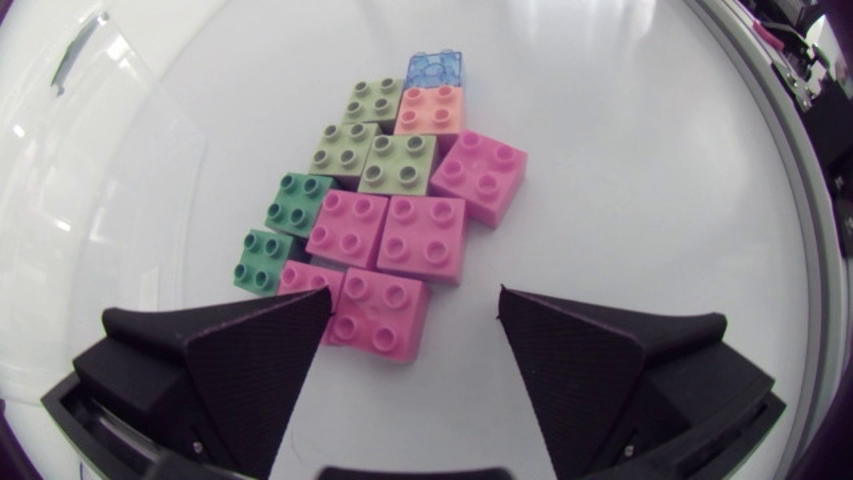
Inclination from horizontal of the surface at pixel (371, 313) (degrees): 3°
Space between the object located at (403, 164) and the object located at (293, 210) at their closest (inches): 0.6 inches
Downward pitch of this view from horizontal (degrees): 68°
